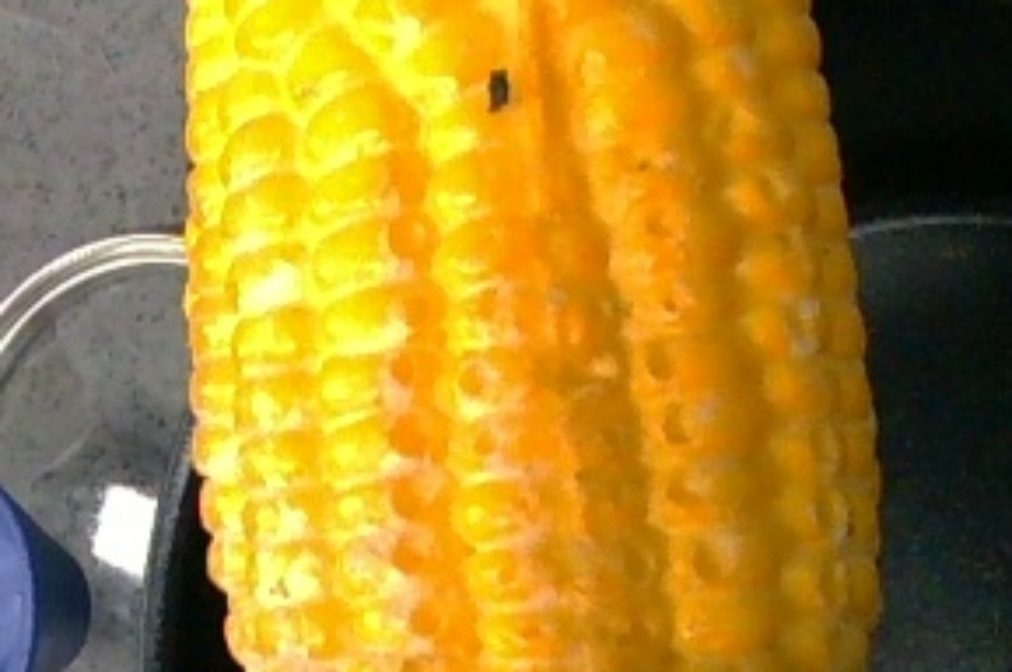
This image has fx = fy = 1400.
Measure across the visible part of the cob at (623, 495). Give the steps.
Real span ~ 4.4 cm
Edge pixels: (202, 499), (878, 493)
Span in the image = sqrt((878 - 202)**2 + (499 - 493)**2) = 676 px
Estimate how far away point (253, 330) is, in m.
0.09
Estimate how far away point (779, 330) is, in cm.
8.3
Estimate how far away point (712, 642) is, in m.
0.08
